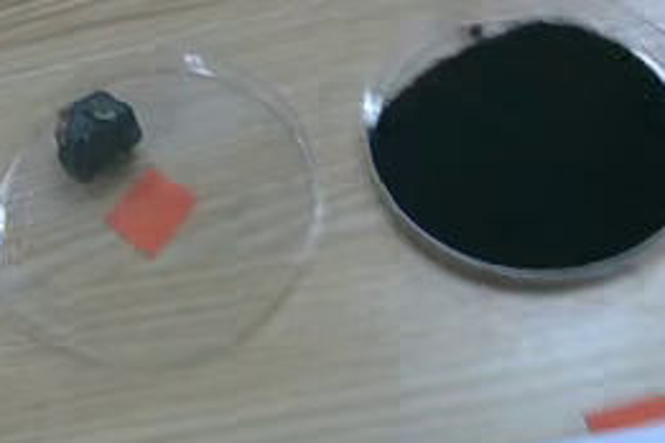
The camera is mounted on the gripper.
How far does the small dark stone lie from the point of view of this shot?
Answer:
Looks like 28.0 cm.
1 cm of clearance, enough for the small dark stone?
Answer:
no
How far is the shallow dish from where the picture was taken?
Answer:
Approximately 27.2 cm.
